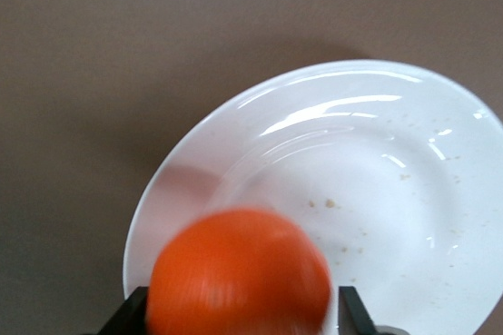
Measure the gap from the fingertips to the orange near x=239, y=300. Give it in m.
0.050
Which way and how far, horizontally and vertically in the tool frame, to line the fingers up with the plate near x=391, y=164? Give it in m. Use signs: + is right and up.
0.080, 0.059
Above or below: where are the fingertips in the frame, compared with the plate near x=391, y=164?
below
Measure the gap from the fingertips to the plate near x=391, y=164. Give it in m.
0.107
